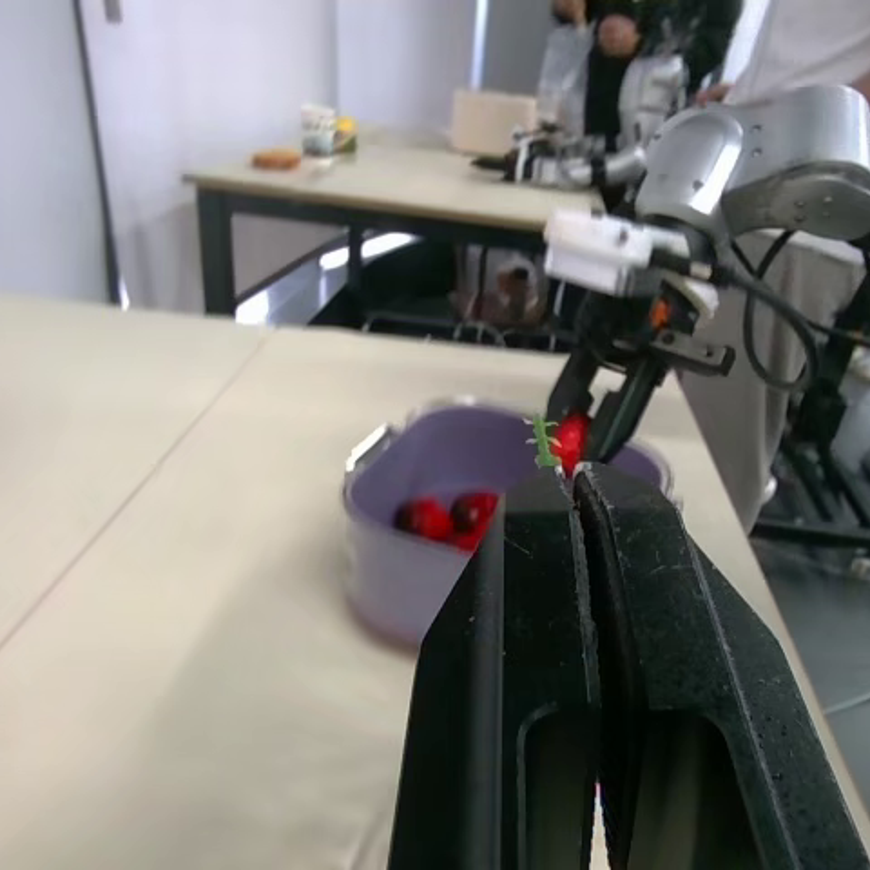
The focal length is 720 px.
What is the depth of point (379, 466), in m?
0.365
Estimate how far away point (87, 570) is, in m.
0.373
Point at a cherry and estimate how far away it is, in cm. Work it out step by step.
Location: (425, 517)
Endpoints: (399, 508), (453, 526)
Apparent size = sqrt((453 - 399)^2 + (526 - 508)^2) = 57 px
Physical size ≈ 3.2 cm
Distance = focal length * physical size / apparent size = 720 * 3.2 / 57 = 40.4 cm
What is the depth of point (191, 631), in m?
0.343
